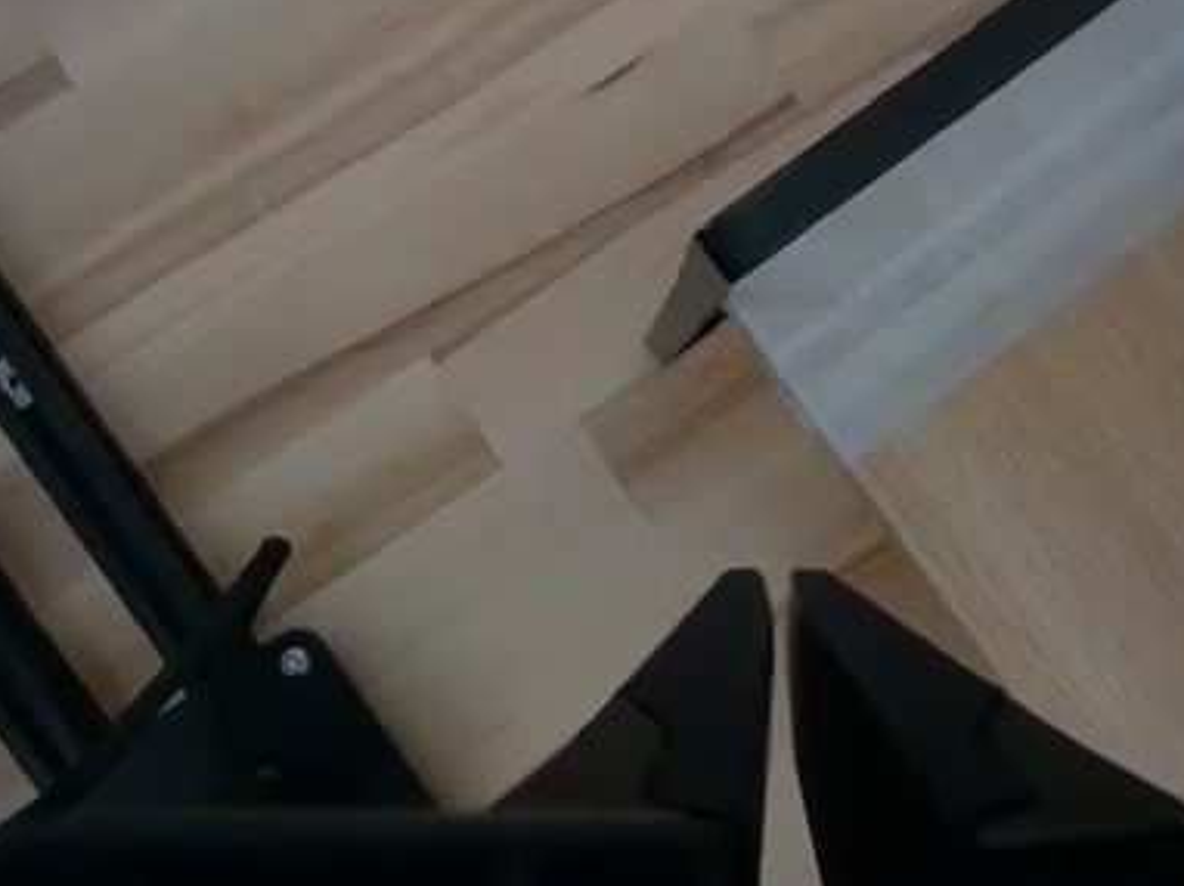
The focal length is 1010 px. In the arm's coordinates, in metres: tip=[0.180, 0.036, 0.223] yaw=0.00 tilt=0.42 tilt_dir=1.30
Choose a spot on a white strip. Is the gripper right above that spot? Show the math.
White strip: pixel (1145, 113)
Spot straight below the gripper: (636, 540)
Error right in the image: about 0.098 m
Error up in the image: about 0.095 m
Image right, in the arm's axes = (cos(yaw), sin(yaw)) = (cos(0.00), sin(0.00)) = (1.000, 0.000)
Image up, in the arm's axes = (-sin(yaw), cos(yaw)) = (0.000, 1.000)
Move = error right * image right + error up * image up = 0.098 * (1.000, 0.000) + 0.095 * (0.000, 1.000) = (0.098, 0.095) m
New position = tip + move = (0.180, 0.036) + (0.098, 0.095) = (0.278, 0.131) m
Length of the move = sqrt(0.098^2 + 0.095^2) = 0.136 m
Lined up (within 0.02 m)? 0.136 >= 0.02, so no
